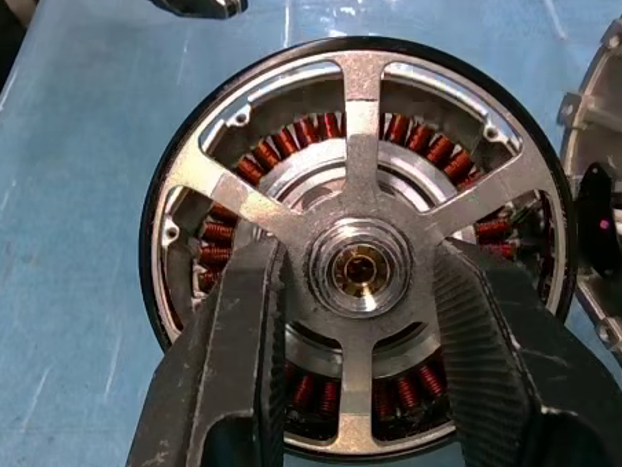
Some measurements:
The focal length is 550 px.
**Range to the rotor located at x=361, y=262 (cm)?**
9.5

**Depth of the point at x=617, y=285 from the viewer (cm)?**
10.5

**Looking at this photo, what's the depth of the point at x=291, y=318 (cm)?**
9.9

**What's the spatial distance between the point at x=617, y=285 and the rotor located at x=361, y=262 (cm)?**
5.1

**What's the extra depth of the point at x=222, y=51 beyond the point at x=278, y=128 (cm)?**
12.6

**Pick the farther one: the point at x=47, y=396 or the point at x=512, y=53.**
point at x=512, y=53

**In the actual world, the point at x=278, y=128 is how far from the point at x=512, y=53 (cm)?**
14.0

